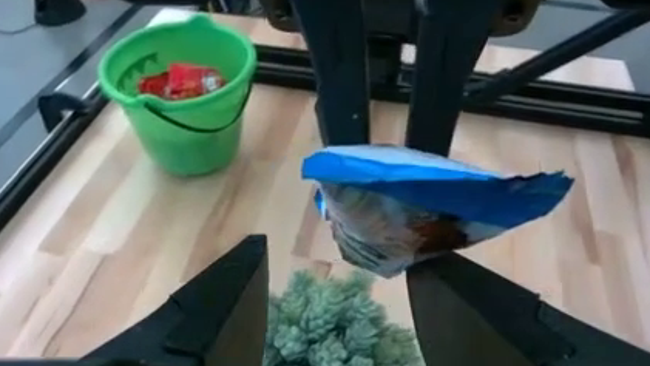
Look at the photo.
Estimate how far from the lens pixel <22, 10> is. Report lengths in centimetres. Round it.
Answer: I'd say 259 centimeters.
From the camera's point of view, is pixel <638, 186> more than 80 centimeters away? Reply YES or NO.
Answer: NO.
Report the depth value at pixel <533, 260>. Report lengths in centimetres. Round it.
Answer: Depth: 53 centimeters.
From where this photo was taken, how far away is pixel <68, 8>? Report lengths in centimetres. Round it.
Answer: The camera is 247 centimeters from pixel <68, 8>.
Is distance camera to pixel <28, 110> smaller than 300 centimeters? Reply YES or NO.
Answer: YES.
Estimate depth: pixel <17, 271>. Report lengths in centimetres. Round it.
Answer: Estimated at 49 centimeters.
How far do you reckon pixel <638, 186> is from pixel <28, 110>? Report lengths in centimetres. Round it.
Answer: roughly 216 centimeters
